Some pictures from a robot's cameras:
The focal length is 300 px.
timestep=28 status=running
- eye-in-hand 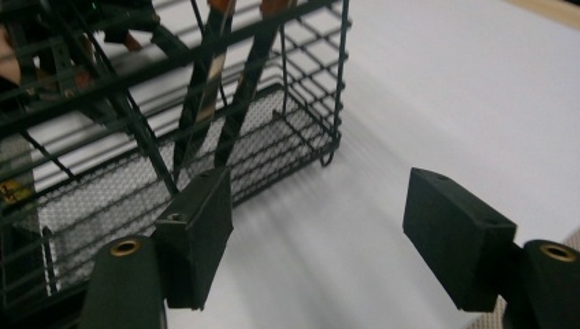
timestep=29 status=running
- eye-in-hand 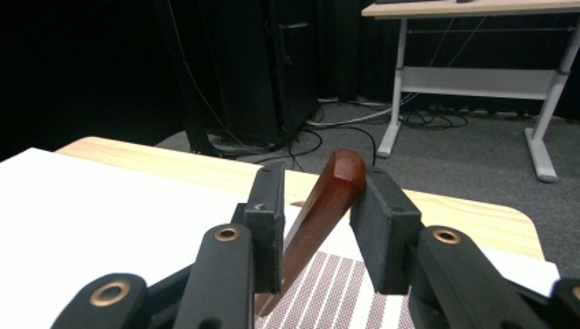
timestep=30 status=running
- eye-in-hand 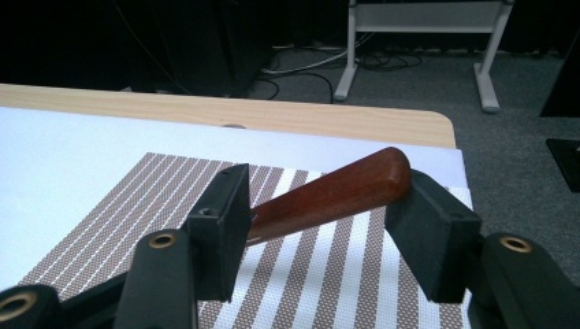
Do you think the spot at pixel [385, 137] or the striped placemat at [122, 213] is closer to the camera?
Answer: striped placemat at [122, 213]
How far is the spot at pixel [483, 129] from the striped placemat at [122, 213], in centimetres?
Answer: 163.2
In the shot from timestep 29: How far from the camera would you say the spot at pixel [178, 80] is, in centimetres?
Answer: 146.4
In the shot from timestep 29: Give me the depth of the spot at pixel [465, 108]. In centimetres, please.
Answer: 206.7
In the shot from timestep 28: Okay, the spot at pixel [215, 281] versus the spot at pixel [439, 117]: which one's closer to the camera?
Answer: spot at pixel [215, 281]
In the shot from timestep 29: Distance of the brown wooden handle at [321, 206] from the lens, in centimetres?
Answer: 9.3
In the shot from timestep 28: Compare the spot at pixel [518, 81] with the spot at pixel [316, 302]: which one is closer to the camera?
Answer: spot at pixel [316, 302]
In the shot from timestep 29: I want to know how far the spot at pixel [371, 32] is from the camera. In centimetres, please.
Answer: 202.5
